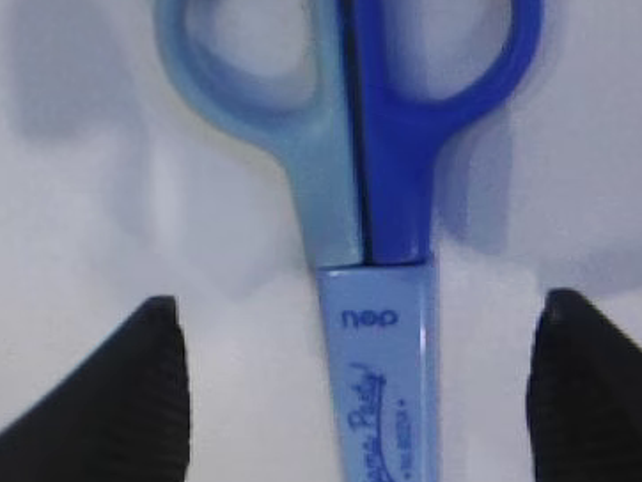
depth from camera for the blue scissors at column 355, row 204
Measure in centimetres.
The blue scissors at column 355, row 204 has a depth from the camera of 12.9 centimetres.
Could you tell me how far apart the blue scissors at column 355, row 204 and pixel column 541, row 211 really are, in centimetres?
The 3D distance between the blue scissors at column 355, row 204 and pixel column 541, row 211 comes to 2.9 centimetres.
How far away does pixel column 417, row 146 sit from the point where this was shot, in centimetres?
The camera is separated from pixel column 417, row 146 by 12.4 centimetres.
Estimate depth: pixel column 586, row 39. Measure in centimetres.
From where the picture was taken, pixel column 586, row 39 is about 11.9 centimetres away.
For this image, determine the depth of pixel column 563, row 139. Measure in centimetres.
The camera sees pixel column 563, row 139 at a depth of 12.7 centimetres.
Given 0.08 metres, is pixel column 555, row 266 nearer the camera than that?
no
